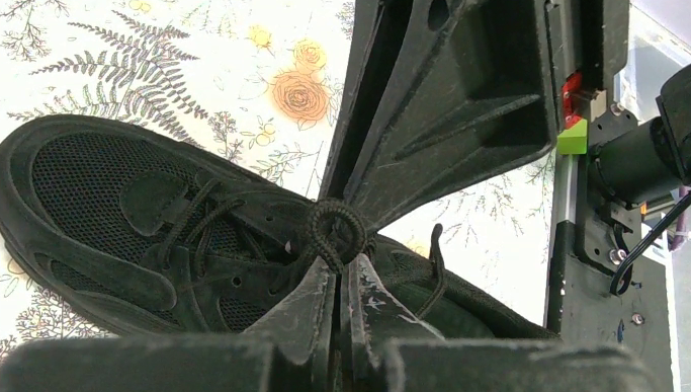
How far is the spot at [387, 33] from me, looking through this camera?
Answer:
13.7 cm.
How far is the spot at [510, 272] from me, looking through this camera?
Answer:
33.2 cm.
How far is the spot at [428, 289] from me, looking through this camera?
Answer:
19.3 cm.
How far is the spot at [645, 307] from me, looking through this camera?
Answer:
36.6 cm.
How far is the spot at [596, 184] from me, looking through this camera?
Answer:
38.9 cm.
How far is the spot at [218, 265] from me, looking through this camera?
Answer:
17.1 cm.
